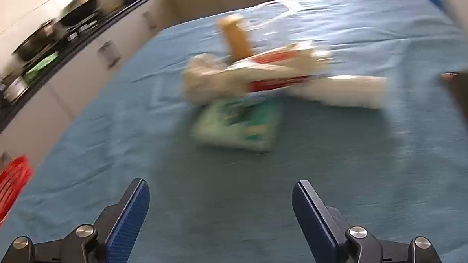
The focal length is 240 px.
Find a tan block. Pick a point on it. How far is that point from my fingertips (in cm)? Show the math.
Where the fingertips would meet: at (221, 184), depth ~ 12.9 cm
Tan block: at (236, 35), depth ~ 32.1 cm
Ahead = object depth - fingertip depth = 32.1 - 12.9 = 19.2 cm
Right of the fingertips ~ 2.2 cm
Down from the fingertips ~ -15.1 cm
Total distance = sqrt(ahead**2 + right**2 + down**2) = sqrt(19.2**2 + 2.2**2 + (-15.1)**2) = 24.5 cm
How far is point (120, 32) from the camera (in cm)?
124.5
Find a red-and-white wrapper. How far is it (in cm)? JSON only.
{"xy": [276, 67], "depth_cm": 23.0}
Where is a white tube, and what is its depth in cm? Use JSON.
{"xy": [343, 91], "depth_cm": 20.7}
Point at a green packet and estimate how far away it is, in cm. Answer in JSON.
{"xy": [238, 128], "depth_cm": 22.3}
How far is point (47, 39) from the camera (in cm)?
98.0
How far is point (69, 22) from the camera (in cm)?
120.6
